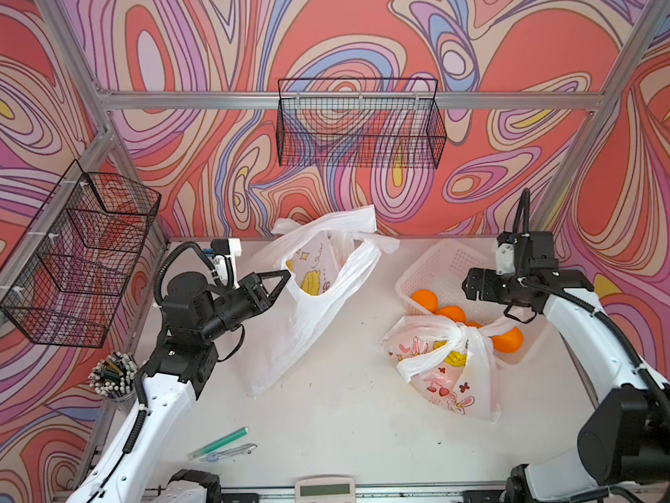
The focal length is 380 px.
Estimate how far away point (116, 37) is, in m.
0.818
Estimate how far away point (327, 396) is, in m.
0.909
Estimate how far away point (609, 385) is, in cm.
46.6
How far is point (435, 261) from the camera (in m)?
1.076
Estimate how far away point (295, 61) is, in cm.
87.3
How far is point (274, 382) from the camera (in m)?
0.823
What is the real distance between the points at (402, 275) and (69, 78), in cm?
88.1
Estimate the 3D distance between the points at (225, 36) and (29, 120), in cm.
42.1
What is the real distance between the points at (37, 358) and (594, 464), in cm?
93.2
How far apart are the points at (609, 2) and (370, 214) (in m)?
0.659
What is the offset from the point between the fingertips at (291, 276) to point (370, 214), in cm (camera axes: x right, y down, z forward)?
15.1, -12.2, 5.0
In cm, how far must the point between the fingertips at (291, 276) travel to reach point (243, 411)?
32.4
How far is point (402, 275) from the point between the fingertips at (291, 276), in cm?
39.1
